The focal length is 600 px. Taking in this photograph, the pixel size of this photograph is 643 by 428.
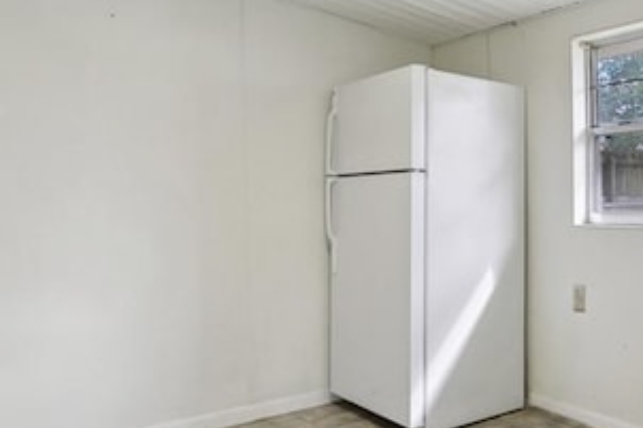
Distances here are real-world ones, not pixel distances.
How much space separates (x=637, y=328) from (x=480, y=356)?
86 centimetres

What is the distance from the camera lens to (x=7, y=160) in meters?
2.91

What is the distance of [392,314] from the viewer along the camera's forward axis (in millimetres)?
3173

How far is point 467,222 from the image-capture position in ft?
10.6

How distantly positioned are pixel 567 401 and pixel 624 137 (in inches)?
59.8

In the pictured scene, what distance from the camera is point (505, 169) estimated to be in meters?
3.37

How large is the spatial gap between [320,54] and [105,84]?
1240mm

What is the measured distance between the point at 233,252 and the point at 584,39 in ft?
7.49

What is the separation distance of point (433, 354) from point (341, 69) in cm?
185

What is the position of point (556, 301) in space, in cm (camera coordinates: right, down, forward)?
(137, 51, 329)

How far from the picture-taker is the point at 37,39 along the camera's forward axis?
9.72 feet

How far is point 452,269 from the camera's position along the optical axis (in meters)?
3.17

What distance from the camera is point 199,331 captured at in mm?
3361

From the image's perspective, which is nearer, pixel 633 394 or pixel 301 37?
pixel 633 394

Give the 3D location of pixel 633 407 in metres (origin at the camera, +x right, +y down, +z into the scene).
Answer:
(1.60, 0.99, 2.86)

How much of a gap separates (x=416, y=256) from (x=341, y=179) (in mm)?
776

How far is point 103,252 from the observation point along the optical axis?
123 inches

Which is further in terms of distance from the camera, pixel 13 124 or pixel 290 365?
pixel 290 365

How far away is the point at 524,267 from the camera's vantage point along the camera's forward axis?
346cm

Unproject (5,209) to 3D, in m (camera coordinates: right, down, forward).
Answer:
(-1.34, -0.02, 2.91)

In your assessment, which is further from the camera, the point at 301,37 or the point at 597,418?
the point at 301,37
